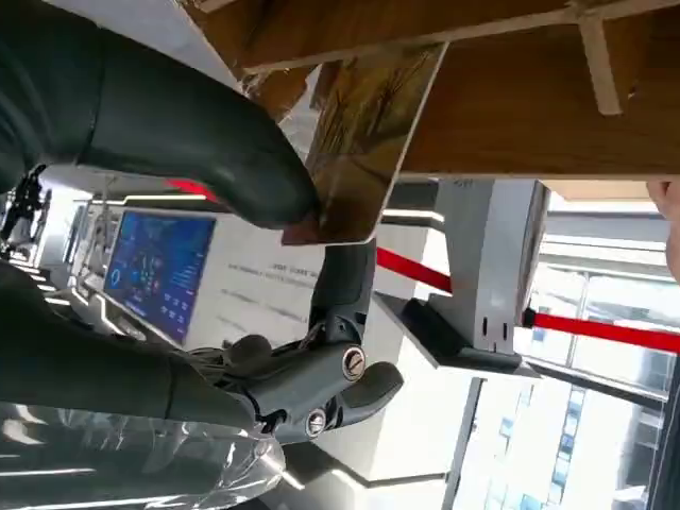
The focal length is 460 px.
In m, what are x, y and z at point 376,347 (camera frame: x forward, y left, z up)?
(3.262, -0.254, -0.658)

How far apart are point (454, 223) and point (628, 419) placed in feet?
8.82

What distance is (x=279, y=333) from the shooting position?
397.7cm

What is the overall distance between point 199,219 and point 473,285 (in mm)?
4622

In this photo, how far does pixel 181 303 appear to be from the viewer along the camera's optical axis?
5142 mm

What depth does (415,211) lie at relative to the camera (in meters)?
3.35

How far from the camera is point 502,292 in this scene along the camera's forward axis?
4.252 feet

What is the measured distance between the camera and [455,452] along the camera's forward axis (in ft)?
12.14

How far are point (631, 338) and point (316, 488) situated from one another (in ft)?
8.75

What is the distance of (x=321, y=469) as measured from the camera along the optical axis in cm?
330.5

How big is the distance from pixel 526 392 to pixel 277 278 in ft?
7.43

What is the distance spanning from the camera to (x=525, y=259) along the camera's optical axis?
148.3cm

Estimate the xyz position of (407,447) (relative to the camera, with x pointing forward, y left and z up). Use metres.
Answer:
(3.269, -0.475, -1.371)

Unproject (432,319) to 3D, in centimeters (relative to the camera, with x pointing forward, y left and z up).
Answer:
(126.1, -25.1, -17.5)

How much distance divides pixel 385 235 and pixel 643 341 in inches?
91.64

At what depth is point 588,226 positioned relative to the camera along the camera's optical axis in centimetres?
316.0

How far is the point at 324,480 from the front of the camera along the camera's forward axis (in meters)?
3.26
